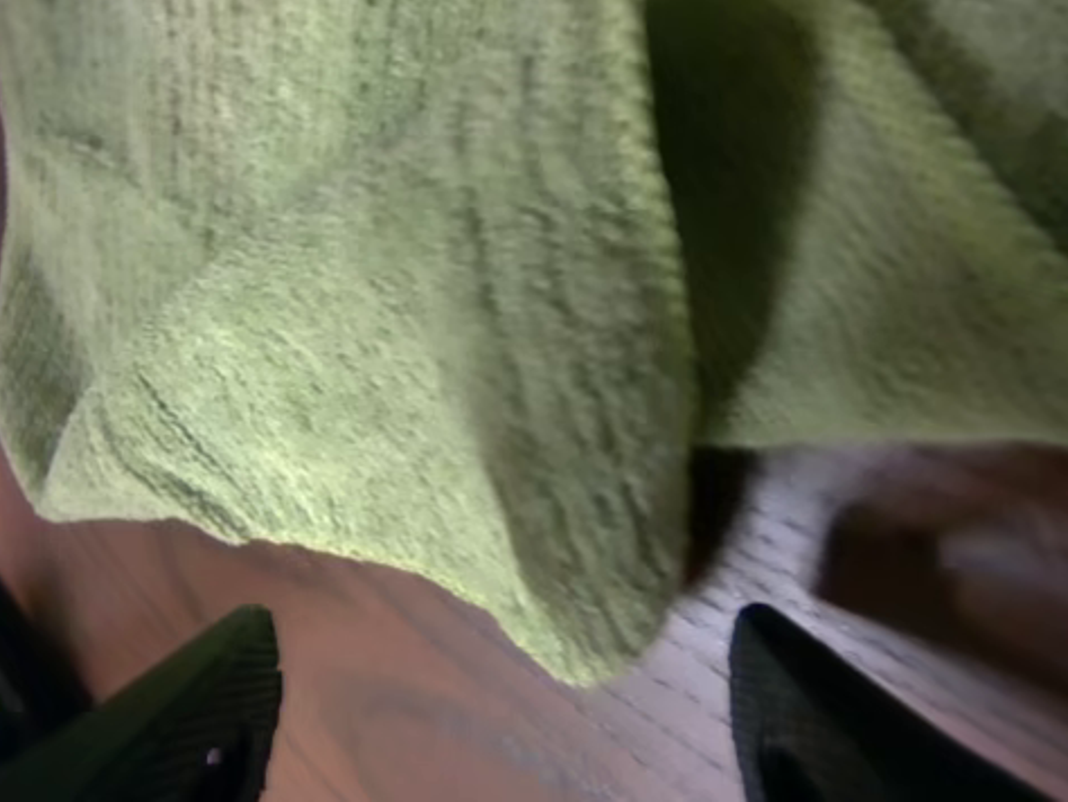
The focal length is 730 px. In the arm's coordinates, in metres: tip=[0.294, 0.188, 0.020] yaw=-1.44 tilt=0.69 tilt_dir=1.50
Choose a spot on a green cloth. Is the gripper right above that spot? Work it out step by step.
Green cloth: at (465, 246)
Where the gripper would land: (556, 613)
Error right in the picture: about -0.014 m
Error up in the picture: about 0.051 m
Picture right, in the arm's axes = (cos(yaw), sin(yaw)) = (cos(-1.44), sin(-1.44)) = (0.130, -0.991)
Picture up, in the arm's axes = (-sin(yaw), cos(yaw)) = (0.991, 0.130)
Move = error right * picture right + error up * picture up = -0.014 * (0.130, -0.991) + 0.051 * (0.991, 0.130) = (0.049, 0.021) m
Goal = tip + move = (0.294, 0.188) + (0.049, 0.021) = (0.343, 0.209) m
Length of the move = sqrt(0.049^2 + 0.021^2) = 0.053 m
Lined up (within 0.02 m)? 0.053 >= 0.02, so no
